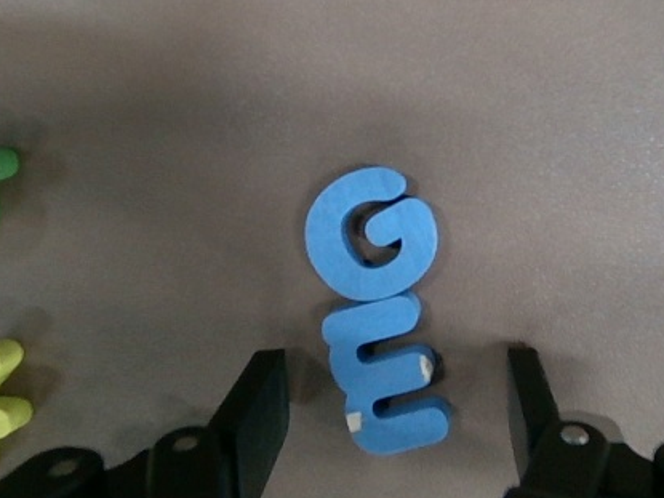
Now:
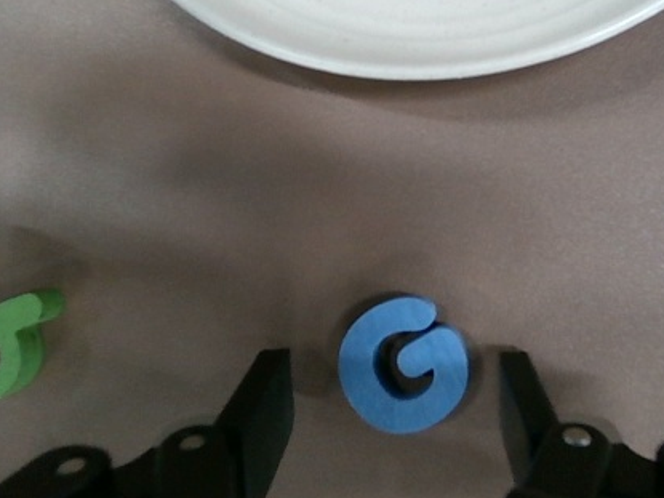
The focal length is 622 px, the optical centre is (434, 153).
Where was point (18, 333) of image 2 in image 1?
out of view
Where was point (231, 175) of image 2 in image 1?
[197, 36]
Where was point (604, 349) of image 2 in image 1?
[571, 224]
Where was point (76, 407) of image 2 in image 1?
[32, 268]
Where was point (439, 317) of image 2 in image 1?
[409, 190]
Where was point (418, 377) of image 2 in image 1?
[385, 247]
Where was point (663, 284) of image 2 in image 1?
[634, 161]
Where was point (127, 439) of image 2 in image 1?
[85, 301]
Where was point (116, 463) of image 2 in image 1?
on the gripper
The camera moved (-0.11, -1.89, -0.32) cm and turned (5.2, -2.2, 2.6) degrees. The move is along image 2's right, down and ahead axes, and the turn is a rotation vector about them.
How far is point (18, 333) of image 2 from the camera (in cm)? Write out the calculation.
In image 1: out of view, so can't triangulate
Estimated depth ≈ 16.1 cm
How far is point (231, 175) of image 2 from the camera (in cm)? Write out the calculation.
In image 1: (197, 36)
Lens distortion: small
Corrected for the turn = (197, 36) rotated by (-5.2, 2.2, -2.6) degrees = (223, 105)
Shift in y = 105 - 175 = -70 px
Pixels from centre = 105 - 153 = -48 px
Depth = (focal length · move down - pixels from centre · move ahead) / shift = (622 · (-1.89) - (-48) · (-0.32)) / (-70) = (-1175.58 - 15.36) / (-70) = -1190.94 / (-70) = 17.0 cm
